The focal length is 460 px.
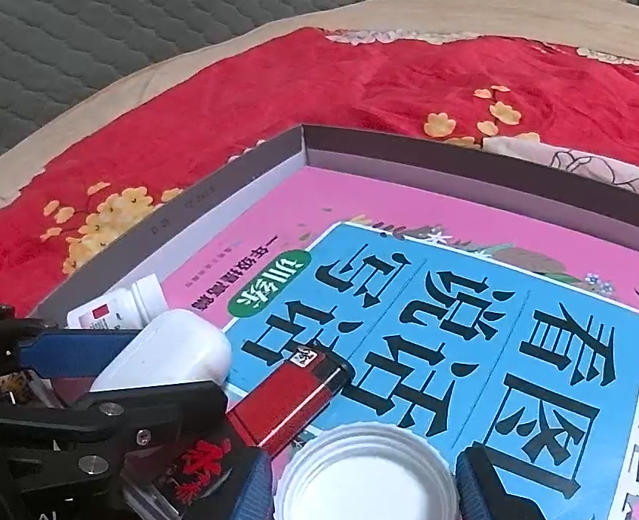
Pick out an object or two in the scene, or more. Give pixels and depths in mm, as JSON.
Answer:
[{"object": "white ribbed plastic bottle cap", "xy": [368, 510], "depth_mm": 111}]

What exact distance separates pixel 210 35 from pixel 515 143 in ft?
2.48

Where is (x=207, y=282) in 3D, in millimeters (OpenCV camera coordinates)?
(-56, 10, 225)

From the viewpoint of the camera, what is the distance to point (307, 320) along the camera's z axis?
0.626 ft

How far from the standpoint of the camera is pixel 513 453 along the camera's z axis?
0.416 ft

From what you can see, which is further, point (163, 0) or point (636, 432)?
point (163, 0)

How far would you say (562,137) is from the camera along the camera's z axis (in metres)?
0.29

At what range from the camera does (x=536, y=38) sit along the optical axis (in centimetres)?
58.5

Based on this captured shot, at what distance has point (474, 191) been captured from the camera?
0.803ft

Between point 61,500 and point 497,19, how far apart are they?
0.88m

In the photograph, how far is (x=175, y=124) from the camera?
42.3 centimetres

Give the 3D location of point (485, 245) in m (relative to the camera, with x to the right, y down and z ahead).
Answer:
(0.081, -0.009, 0.215)

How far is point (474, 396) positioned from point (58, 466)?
0.13 metres

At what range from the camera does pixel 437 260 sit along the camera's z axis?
0.687 feet

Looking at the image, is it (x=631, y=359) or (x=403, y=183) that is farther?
(x=403, y=183)

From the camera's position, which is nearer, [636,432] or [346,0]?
[636,432]

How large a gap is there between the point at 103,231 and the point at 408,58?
1.206 ft

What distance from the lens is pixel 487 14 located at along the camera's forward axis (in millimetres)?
755
